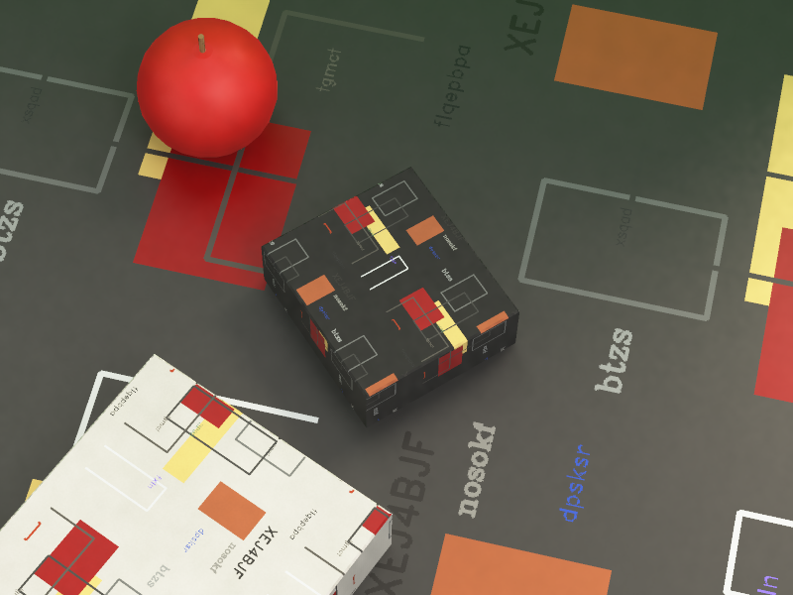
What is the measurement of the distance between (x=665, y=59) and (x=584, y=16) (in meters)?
0.04

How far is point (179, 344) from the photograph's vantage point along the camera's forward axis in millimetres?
880

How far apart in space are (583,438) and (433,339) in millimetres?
75

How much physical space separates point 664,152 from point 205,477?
261mm

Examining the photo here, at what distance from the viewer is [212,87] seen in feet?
2.89

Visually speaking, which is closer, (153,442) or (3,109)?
(153,442)

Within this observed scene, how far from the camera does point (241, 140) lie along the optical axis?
2.946 feet

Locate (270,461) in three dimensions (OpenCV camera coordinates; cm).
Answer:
(-4.9, 6.4, 81.9)

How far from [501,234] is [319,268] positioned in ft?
0.29

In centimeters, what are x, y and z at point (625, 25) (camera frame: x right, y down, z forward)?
(10.5, -12.5, 96.1)

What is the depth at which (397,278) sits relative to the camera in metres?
0.86

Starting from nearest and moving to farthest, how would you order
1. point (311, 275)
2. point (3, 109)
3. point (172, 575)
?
point (172, 575) < point (311, 275) < point (3, 109)

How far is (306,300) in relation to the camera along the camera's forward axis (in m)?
0.86

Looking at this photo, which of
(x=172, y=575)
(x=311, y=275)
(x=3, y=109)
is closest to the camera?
(x=172, y=575)

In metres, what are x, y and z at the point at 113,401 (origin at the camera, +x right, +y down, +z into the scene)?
(-0.112, 0.041, 0.832)

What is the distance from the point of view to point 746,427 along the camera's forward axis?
865 mm

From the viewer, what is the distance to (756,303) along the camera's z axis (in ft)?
2.93

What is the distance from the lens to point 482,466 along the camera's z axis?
2.806 ft

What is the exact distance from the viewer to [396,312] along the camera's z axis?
85.5cm

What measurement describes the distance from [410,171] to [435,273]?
0.05m

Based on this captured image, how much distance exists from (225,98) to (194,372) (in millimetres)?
116

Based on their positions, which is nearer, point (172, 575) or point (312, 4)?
point (172, 575)

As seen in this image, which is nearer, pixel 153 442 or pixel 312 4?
pixel 153 442
